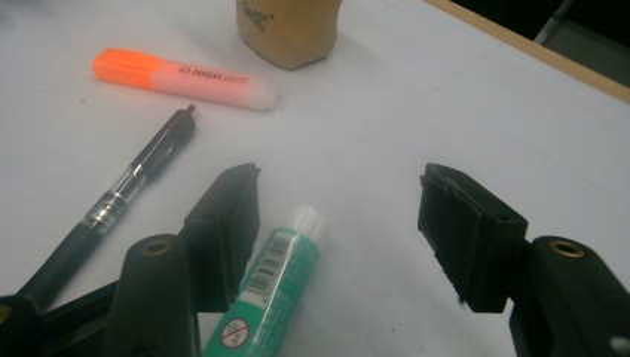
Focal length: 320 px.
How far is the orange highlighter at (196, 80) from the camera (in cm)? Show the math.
Real span ≈ 12.1 cm
Opposite edges: (94, 60), (277, 97)
Span in pixels = √((277 - 94)² + (97 - 60)²) = 187 px
Distance = focal length · real span / span in pixels = 320 · 12.1 / 187 = 20.7 cm
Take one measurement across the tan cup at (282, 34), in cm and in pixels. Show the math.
Real span ≈ 7.6 cm
Opposite edges: (241, 34), (336, 34)
Span in pixels = 336 - 241 = 95 px
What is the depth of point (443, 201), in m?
0.09
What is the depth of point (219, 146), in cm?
19.5
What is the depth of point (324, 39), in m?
0.25
